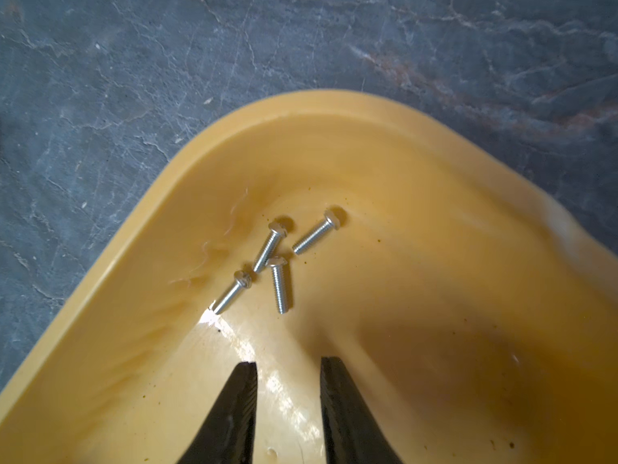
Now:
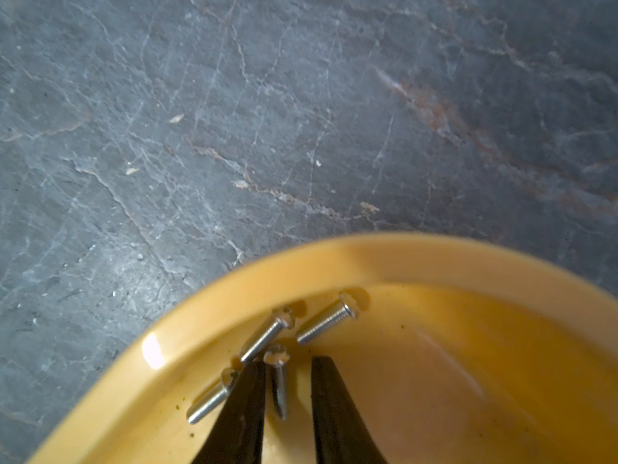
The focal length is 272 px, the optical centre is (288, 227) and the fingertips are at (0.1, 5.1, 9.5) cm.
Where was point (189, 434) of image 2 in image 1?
[216, 330]
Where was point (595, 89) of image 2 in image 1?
[537, 34]
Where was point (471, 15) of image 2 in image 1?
out of view
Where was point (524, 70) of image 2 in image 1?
[471, 29]
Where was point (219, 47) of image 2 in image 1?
[236, 48]
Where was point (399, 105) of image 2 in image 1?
[369, 69]
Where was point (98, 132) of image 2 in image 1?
[158, 116]
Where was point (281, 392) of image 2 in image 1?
[280, 286]
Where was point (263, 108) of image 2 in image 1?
[267, 85]
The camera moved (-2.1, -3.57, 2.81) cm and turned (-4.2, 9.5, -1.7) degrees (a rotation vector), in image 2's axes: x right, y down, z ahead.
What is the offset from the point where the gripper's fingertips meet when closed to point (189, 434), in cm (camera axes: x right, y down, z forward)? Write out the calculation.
Same point in image 1: (216, 330)
Lens distortion: small
With the camera's turn undone = (216, 330) rotated by (4.2, -9.5, 1.7) degrees = (165, 310)
Disparity in y = 310 - 434 = -124 px
Pixels from centre = 310 - 227 = 83 px
Depth = (focal length * move down - pixels from centre * move ahead) / disparity = (272 * (-3.57) - 83 * 2.81) / (-124) = (-971.04 - 233.23) / (-124) = -1204.27 / (-124) = 9.7 cm
Right of the camera ~ -3.5 cm
Down from the camera ~ 6.9 cm
Offset = (right, down, depth) - fingertips = (-3.5, 6.9, 9.7) - (0.1, 5.1, 9.5) = (-3.6, 1.8, 0.2) cm
Would closing now pinch that exact spot? maybe
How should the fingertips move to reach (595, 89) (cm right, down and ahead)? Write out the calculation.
Same point in image 1: (537, 34)
Lens distortion: small
With the camera's turn undone = (537, 34) rotated by (4.2, -9.5, 1.7) degrees = (479, 36)
Disparity in x = 479 - 595 = -116 px
Pixels from centre = 479 - 288 = 191 px
Depth = (focal length * move right - pixels from centre * move ahead) / disparity = (272 * (-2.1) - 191 * 2.81) / (-116) = (-571.2 - 536.71) / (-116) = -1107.91 / (-116) = 9.6 cm
Right of the camera ~ 10.9 cm
Down from the camera ~ -4.5 cm
Offset = (right, down, depth) - fingertips = (10.9, -4.5, 9.6) - (0.1, 5.1, 9.5) = (10.8, -9.6, 0.1) cm
Would closing now pinch that exact spot? no
